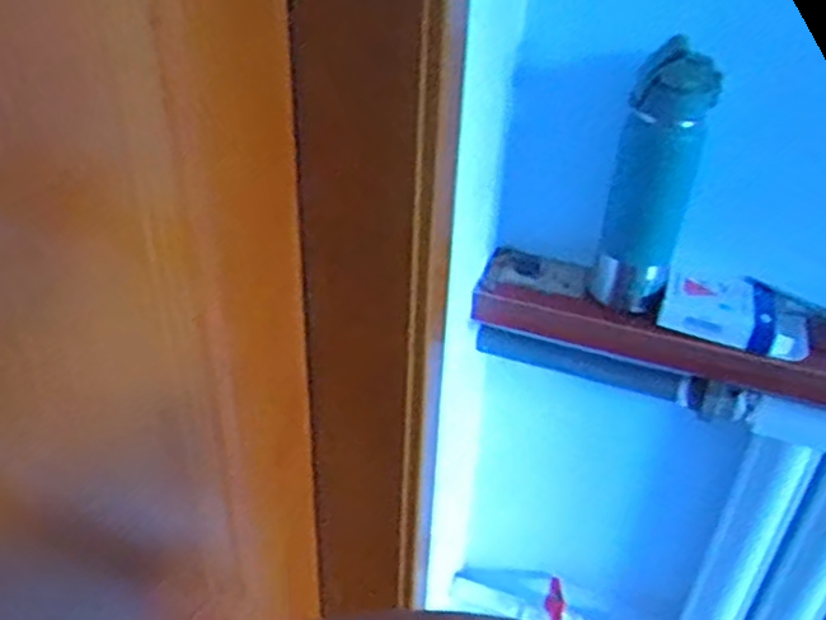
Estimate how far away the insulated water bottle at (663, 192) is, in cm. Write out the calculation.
Opposite edges: (688, 40), (611, 309)
Physical span ≈ 28.9 cm
Span in pixels = √((688 - 611)² + (309 - 40)²) = 280 px
Focal length ≈ 770 px
Depth = focal length × physical span / span in pixels = 770 × 28.9 / 280 = 79.5 cm
